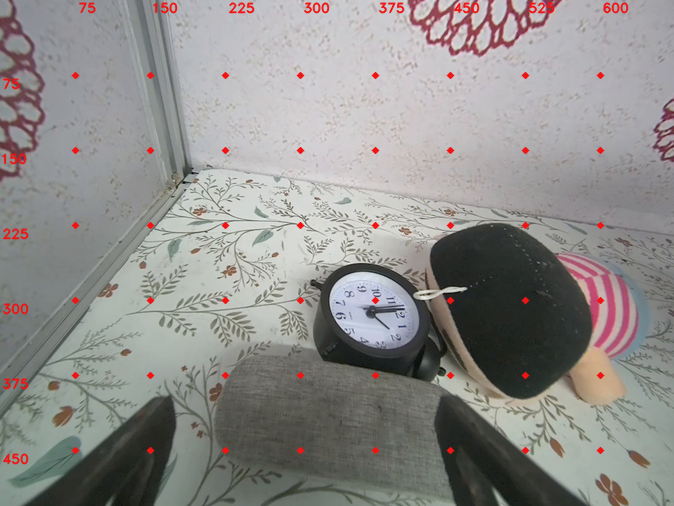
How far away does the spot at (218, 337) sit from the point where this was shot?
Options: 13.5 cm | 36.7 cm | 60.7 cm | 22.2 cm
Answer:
22.2 cm
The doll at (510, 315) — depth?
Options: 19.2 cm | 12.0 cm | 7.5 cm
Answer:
19.2 cm
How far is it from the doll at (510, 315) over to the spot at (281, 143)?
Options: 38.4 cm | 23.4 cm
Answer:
38.4 cm
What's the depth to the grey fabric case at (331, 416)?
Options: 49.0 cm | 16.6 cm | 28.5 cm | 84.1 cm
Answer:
16.6 cm
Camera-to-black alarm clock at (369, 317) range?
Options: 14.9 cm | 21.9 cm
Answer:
21.9 cm
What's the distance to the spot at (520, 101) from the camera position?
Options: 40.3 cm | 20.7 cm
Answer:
40.3 cm
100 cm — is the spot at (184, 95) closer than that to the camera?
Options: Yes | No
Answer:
Yes
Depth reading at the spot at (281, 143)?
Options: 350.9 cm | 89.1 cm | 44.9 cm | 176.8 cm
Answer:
44.9 cm
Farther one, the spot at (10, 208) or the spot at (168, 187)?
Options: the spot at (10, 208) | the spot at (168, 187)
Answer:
the spot at (168, 187)
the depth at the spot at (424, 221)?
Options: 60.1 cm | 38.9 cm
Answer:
38.9 cm
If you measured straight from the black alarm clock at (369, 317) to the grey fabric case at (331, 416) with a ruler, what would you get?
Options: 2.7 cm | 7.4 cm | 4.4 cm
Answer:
7.4 cm
